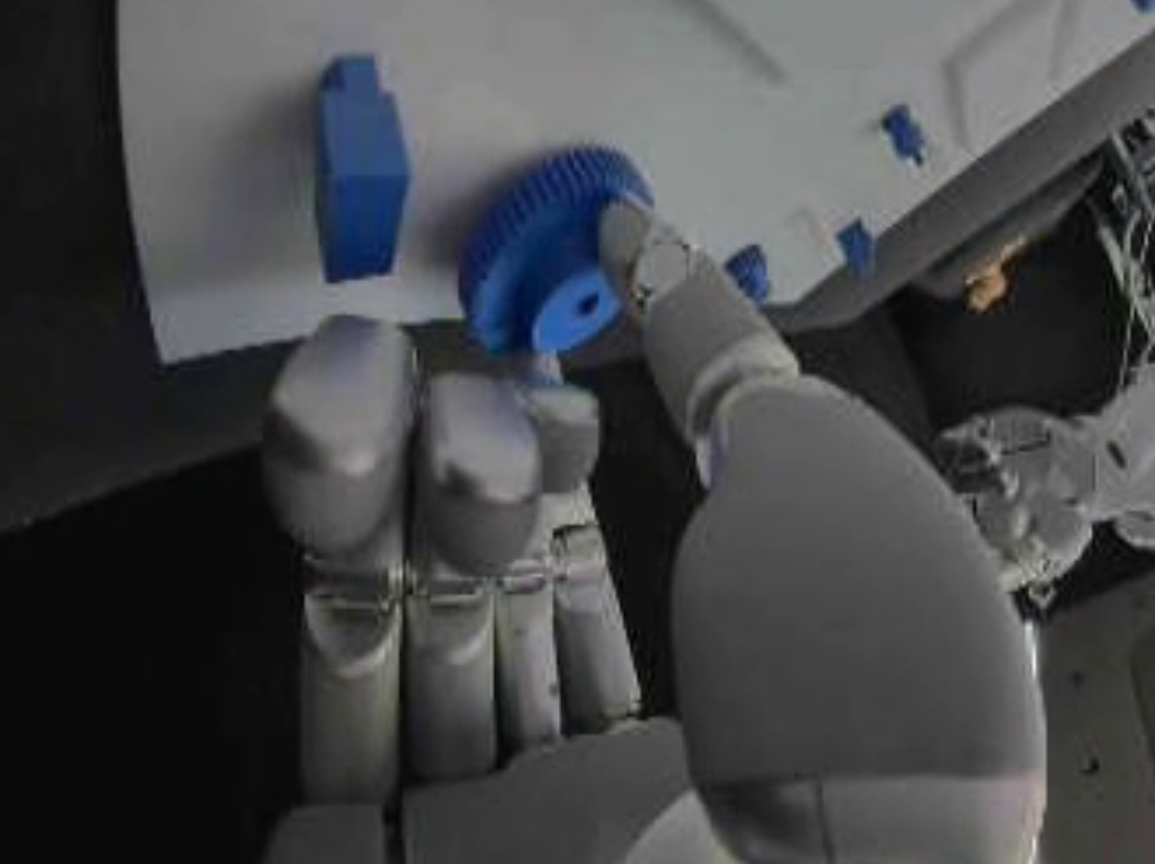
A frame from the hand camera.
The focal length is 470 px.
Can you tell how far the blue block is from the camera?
roughly 55 millimetres
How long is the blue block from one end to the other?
roughly 31 millimetres
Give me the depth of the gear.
roughly 127 millimetres
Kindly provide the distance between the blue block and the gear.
roughly 74 millimetres
